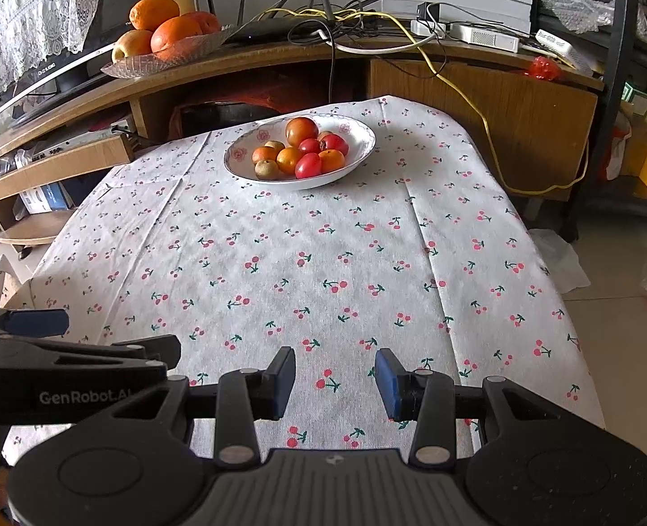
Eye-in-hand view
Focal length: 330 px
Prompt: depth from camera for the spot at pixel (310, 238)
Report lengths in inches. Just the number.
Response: 12.2

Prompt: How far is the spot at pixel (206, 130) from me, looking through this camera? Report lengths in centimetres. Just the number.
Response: 58.2

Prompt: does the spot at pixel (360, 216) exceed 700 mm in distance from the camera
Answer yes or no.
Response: No.

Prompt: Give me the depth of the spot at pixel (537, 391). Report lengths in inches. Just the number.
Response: 7.1

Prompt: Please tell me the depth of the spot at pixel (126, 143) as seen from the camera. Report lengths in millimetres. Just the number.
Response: 483

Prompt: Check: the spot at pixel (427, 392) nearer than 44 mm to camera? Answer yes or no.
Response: No.

